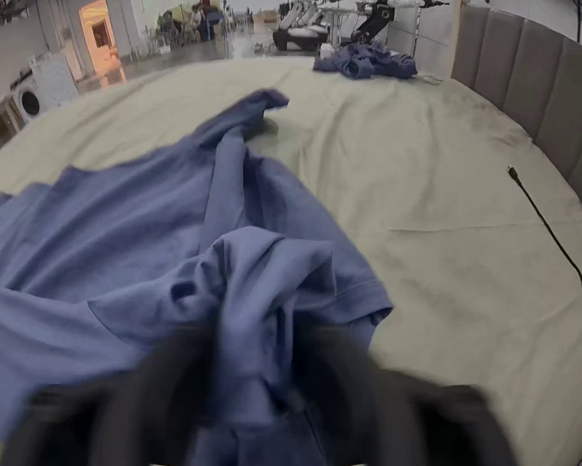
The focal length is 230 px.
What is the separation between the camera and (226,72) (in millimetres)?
522

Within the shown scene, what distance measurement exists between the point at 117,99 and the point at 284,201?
2.105ft

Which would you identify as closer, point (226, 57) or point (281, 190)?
point (281, 190)

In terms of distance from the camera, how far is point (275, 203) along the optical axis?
18.1 centimetres

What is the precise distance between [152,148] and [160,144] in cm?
1.3

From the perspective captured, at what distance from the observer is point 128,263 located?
0.504 ft

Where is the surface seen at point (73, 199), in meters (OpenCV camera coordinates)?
(-0.254, -0.036, 0.190)

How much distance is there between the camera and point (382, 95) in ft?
1.356

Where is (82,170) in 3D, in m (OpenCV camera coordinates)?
(-0.275, -0.081, 0.216)

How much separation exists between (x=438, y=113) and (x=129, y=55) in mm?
7921

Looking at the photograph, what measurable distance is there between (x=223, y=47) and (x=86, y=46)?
16.261 feet

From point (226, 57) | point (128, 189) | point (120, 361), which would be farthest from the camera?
point (226, 57)

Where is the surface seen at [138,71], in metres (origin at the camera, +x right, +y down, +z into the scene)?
(-2.803, -3.089, 3.047)

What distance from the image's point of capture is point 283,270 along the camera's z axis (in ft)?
0.350

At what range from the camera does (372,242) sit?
0.182 meters

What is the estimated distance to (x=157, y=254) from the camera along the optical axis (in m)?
0.161

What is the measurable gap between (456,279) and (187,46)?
686.5cm

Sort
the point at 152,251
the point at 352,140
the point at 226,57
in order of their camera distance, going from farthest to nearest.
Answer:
the point at 226,57, the point at 352,140, the point at 152,251

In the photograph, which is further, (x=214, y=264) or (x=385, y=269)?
(x=385, y=269)

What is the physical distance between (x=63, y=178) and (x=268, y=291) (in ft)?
1.035

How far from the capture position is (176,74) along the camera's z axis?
553mm

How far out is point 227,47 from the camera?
360.4cm
